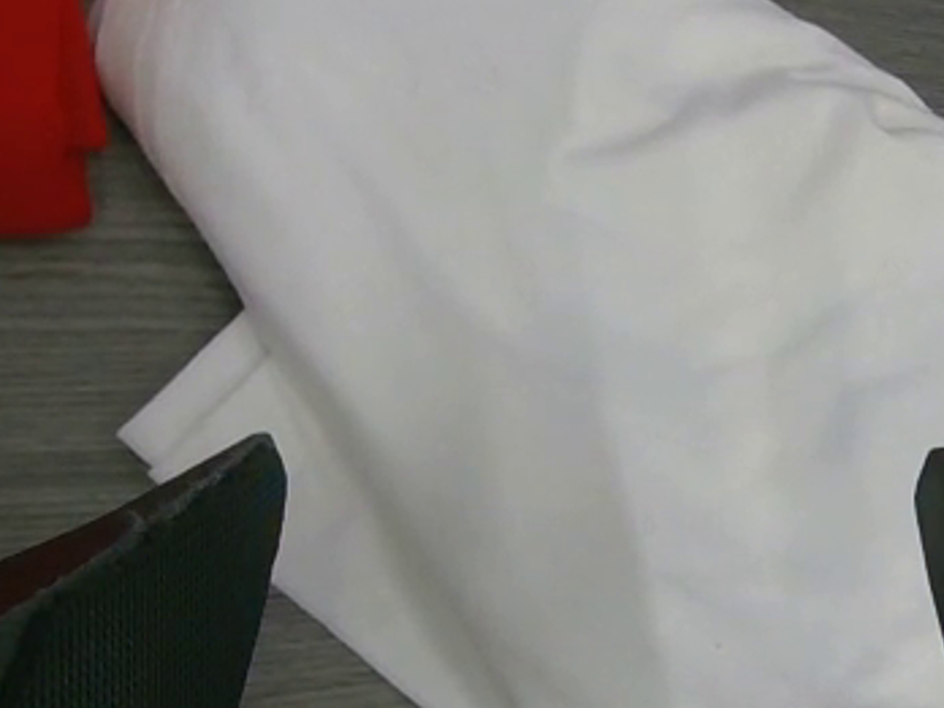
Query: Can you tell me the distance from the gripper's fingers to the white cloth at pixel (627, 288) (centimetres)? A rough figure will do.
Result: 11 cm.
